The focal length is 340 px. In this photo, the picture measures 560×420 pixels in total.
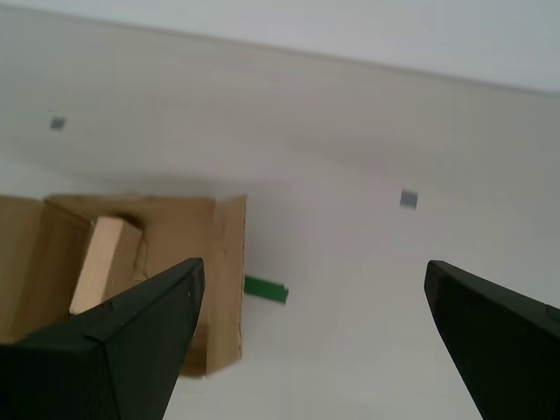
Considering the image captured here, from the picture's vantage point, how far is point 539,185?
1.680ft

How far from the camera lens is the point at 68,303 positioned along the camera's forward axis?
461mm

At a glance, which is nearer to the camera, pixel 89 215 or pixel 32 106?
pixel 89 215

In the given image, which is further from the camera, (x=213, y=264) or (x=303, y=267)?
(x=303, y=267)

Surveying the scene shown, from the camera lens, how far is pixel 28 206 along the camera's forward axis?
40.5cm

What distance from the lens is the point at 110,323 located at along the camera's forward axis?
0.06 m

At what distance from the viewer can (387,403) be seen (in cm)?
43.1

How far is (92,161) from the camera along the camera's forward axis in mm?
559

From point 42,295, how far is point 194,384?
0.22 metres

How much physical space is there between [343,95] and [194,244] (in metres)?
0.34

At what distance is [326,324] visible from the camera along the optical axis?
1.513ft

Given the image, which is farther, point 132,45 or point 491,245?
point 132,45

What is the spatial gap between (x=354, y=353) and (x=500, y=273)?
230 millimetres

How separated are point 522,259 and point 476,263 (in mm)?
65

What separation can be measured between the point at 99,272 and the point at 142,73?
1.243 feet

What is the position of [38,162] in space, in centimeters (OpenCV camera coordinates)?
(-41.8, -8.4, 56.5)

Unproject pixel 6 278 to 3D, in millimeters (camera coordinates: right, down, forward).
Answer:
(-314, 74, 377)

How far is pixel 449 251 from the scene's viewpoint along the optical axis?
485 mm

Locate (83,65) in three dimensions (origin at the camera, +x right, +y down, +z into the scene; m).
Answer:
(-0.381, -0.274, 0.628)

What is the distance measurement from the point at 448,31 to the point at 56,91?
66.7 cm

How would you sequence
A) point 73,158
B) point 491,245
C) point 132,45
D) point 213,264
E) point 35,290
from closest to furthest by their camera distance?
point 213,264 → point 35,290 → point 491,245 → point 73,158 → point 132,45

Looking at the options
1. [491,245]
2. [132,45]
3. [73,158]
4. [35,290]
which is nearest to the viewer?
[35,290]

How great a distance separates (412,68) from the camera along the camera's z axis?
1.915ft
